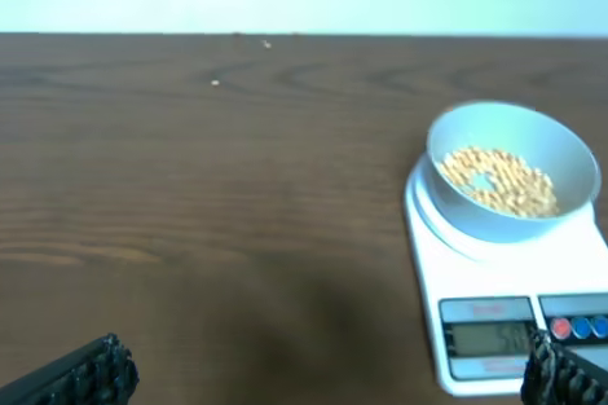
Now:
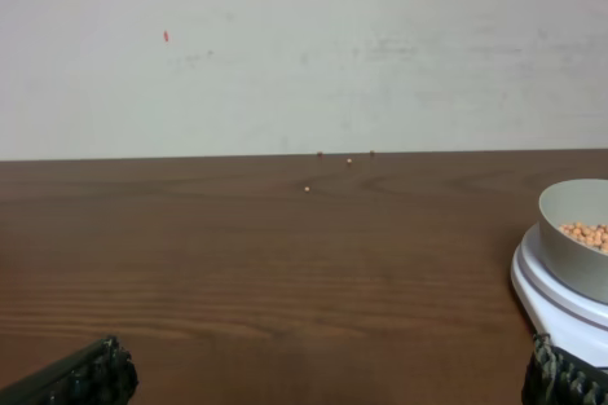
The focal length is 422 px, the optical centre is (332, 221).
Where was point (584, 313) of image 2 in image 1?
[456, 245]
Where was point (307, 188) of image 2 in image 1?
[215, 81]
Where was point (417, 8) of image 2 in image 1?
out of view
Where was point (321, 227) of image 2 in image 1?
[226, 132]
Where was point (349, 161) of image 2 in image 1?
[268, 45]
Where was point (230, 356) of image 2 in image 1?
[122, 283]
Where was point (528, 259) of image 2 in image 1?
[419, 187]
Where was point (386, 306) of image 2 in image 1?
[280, 227]
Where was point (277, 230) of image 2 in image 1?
[178, 136]
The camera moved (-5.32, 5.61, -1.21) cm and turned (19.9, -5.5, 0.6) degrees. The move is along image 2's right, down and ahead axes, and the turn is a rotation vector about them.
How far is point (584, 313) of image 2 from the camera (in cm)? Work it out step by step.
Match in image 1: (456, 245)
Lens distortion: small
With the camera's turn undone = (456, 245) rotated by (-19.9, 5.5, -0.6) degrees = (516, 404)
Parallax in y = 404 − 313 = 91 px
Pixels from centre = 404 − 221 = 183 px
Depth = (focal length × move down − pixels from centre × move ahead) / parallax = (422 × 5.61 − 183 × (-1.21)) / 91 = (2367.42 − (-221.43)) / 91 = 2588.85 / 91 = 28.4 cm
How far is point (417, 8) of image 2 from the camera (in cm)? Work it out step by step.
Match in image 1: out of view, so can't triangulate
Depth by eye ≈ 51.7 cm
